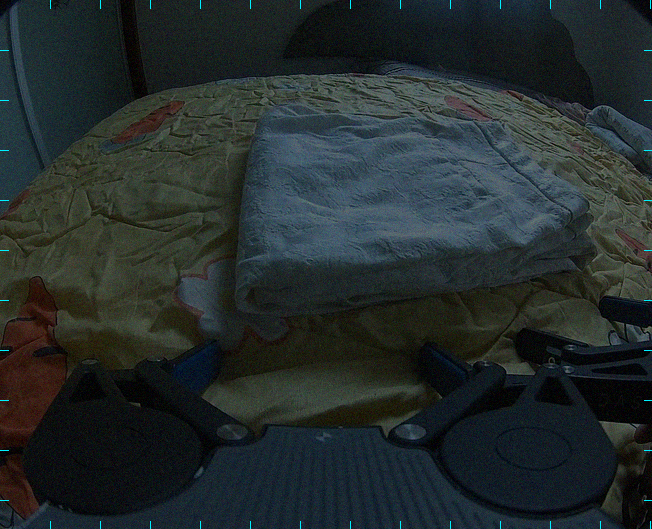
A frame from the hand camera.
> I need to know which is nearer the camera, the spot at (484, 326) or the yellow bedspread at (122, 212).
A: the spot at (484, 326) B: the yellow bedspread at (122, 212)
A
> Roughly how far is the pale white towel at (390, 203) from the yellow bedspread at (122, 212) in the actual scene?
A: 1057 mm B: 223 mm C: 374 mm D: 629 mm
B
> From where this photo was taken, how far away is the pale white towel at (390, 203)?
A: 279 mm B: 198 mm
B
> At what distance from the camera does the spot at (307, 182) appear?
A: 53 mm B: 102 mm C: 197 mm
C
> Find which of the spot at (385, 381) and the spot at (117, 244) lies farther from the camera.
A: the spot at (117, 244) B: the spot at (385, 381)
A
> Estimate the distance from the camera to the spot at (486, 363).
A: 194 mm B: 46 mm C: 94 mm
C
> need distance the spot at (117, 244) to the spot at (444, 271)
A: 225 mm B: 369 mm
A
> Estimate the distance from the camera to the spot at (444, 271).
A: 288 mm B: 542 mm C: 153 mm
C
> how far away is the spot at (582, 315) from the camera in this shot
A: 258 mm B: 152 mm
B
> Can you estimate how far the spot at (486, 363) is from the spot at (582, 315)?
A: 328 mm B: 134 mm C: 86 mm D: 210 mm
B
